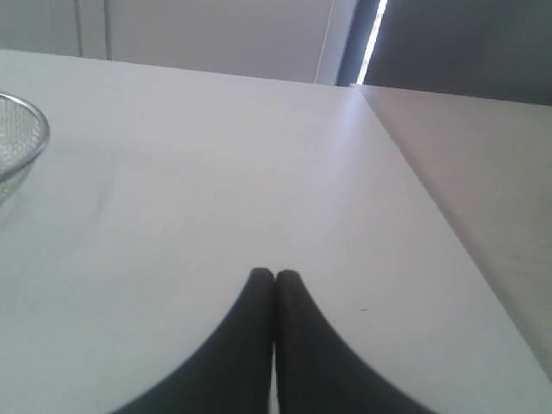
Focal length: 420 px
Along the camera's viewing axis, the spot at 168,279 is 323 mm out.
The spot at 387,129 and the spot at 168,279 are 409 mm apart.
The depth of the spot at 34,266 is 313 mm.
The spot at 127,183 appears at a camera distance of 412 mm.
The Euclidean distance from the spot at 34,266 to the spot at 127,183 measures 121 mm.
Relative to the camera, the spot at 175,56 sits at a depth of 989 mm.
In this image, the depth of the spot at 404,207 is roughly 446 mm.
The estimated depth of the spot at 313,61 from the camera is 1017 mm.
